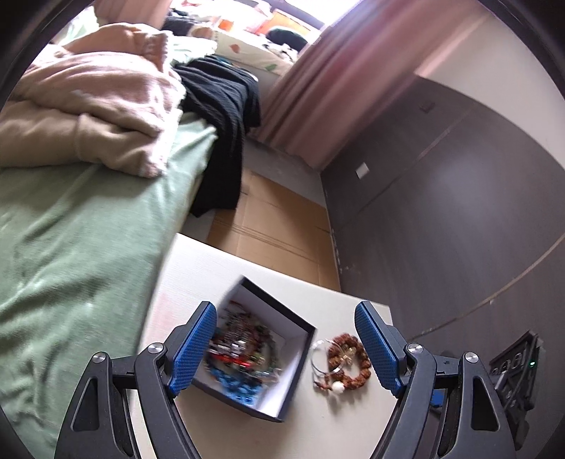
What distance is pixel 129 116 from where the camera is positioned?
0.216 metres

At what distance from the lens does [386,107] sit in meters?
1.151

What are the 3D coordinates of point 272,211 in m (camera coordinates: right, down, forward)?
(-0.061, -0.174, 1.115)

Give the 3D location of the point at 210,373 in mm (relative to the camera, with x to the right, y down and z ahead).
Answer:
(-73, 127, 179)

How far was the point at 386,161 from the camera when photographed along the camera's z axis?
3.473ft

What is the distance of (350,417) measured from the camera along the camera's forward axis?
0.764ft

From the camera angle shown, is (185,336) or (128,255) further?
(128,255)

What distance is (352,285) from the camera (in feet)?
3.302

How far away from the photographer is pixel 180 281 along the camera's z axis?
22.7 cm

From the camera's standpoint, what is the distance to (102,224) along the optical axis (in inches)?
7.70

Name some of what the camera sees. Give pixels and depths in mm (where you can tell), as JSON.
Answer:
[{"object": "thin silver ring", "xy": [320, 357]}, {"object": "pink blanket", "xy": [106, 92]}, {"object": "green sheet", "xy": [71, 247]}, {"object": "white table", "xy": [212, 268], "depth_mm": 261}, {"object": "brown bead bracelet", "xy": [353, 380]}, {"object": "black garment", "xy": [222, 106], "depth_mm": 466}]

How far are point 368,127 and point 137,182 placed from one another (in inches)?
59.00

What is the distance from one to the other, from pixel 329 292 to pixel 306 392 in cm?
17.3

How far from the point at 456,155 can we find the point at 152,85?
106.1cm

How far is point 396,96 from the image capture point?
1071 mm

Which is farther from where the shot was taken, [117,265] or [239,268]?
[239,268]

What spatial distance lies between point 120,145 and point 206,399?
335mm

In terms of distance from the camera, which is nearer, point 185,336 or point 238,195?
point 185,336
